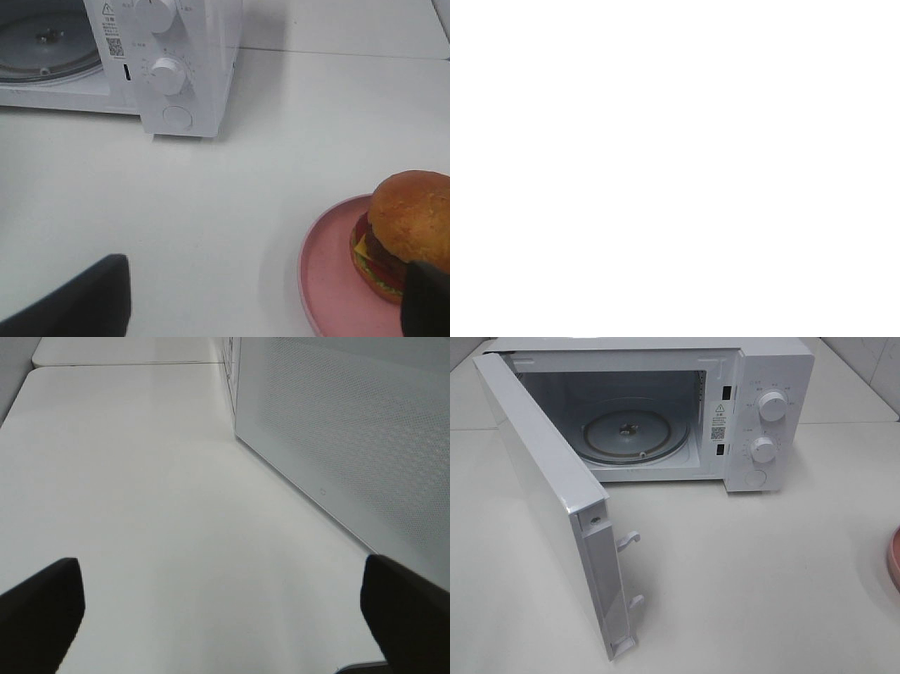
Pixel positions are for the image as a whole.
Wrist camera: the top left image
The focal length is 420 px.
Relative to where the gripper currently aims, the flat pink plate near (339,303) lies 0.066 metres to the right and 0.173 metres down.
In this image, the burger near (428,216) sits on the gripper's right.
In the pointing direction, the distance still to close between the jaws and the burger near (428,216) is 0.204 metres.
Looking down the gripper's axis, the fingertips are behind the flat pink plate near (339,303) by 0.216 metres.
